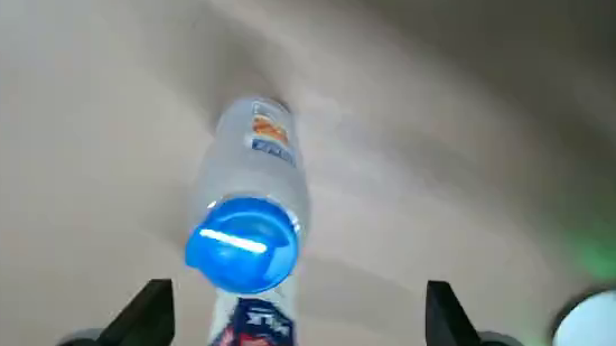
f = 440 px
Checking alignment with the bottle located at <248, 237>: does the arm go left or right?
left
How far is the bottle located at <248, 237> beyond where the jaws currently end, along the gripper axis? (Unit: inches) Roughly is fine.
4
